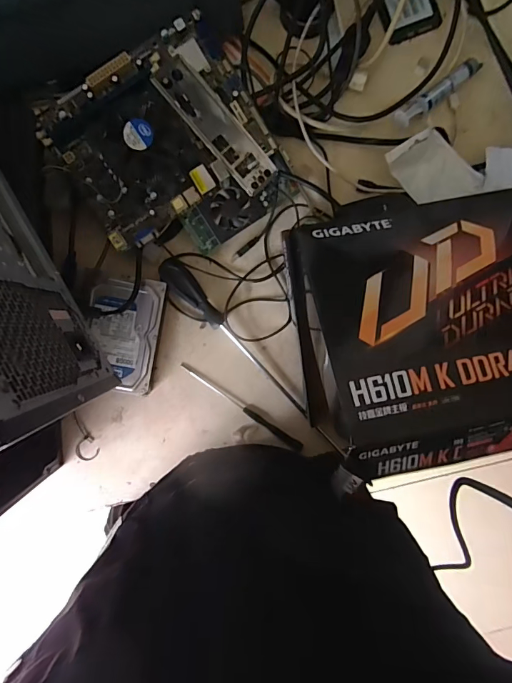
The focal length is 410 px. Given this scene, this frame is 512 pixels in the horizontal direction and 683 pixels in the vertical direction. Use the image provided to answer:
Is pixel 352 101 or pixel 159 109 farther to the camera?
pixel 352 101

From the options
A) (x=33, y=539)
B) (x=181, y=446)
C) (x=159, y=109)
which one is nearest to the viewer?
(x=159, y=109)

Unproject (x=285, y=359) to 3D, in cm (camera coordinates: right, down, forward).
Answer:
(3.9, 2.4, 52.8)

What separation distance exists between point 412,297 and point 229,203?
0.239 metres

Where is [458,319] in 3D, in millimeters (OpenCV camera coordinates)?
(190, -20, 379)

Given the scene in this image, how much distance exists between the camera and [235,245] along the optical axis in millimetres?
514

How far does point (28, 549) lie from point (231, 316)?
1835mm

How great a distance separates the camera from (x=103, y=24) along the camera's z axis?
1.420 ft

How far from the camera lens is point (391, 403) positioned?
0.357 meters

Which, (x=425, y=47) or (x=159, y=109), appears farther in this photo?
(x=425, y=47)

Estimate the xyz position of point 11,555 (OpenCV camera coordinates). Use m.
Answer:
(-1.049, 0.919, 1.737)

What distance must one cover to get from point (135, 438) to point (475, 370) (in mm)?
407

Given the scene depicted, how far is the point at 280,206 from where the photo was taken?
495mm

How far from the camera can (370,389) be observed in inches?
14.16

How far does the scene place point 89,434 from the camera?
528 mm

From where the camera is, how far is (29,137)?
1.309ft

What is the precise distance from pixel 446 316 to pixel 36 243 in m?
0.366

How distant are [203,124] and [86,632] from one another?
0.455 metres

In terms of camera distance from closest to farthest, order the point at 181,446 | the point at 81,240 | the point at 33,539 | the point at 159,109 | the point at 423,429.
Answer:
the point at 423,429 < the point at 159,109 < the point at 81,240 < the point at 181,446 < the point at 33,539

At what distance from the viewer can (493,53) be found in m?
0.481

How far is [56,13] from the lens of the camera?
0.421 meters

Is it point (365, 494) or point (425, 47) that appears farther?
point (425, 47)
